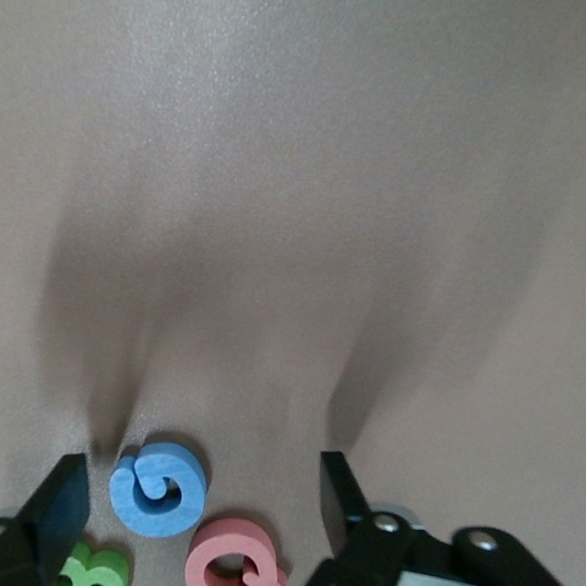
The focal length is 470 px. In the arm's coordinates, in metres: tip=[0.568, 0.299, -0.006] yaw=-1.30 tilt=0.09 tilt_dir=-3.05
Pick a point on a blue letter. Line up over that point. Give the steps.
Blue letter: at (159, 488)
Spot straight below the gripper: (203, 466)
Error right in the picture ≈ -0.015 m
Error up in the picture ≈ -0.004 m
Picture right, in the arm's axes = (cos(yaw), sin(yaw)) = (cos(-1.30), sin(-1.30)) = (0.267, -0.964)
Picture up, in the arm's axes = (-sin(yaw), cos(yaw)) = (0.964, 0.267)
Move = error right × picture right + error up × picture up = -0.015 × (0.267, -0.964) + (-0.004) × (0.964, 0.267) = (-0.008, 0.013) m
New position = tip + move = (0.568, 0.299) + (-0.008, 0.013) = (0.560, 0.312) m
Distance to move = √((-0.008)² + 0.013²) = 0.015 m
Already lined up (within 0.02 m)? 0.015 < 0.02, so yes
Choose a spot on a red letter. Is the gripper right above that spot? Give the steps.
Red letter: at (235, 563)
Spot straight below the gripper: (203, 466)
Error right in the picture ≈ 0.011 m
Error up in the picture ≈ -0.038 m
Picture right, in the arm's axes = (cos(yaw), sin(yaw)) = (cos(-1.30), sin(-1.30)) = (0.267, -0.964)
Picture up, in the arm's axes = (-sin(yaw), cos(yaw)) = (0.964, 0.267)
Move = error right × picture right + error up × picture up = 0.011 × (0.267, -0.964) + (-0.038) × (0.964, 0.267) = (-0.034, -0.021) m
New position = tip + move = (0.568, 0.299) + (-0.034, -0.021) = (0.534, 0.278) m
Distance to move = √((-0.034)² + (-0.021)²) = 0.040 m
Lined up (within 0.02 m)? 0.040 ≥ 0.02, so no
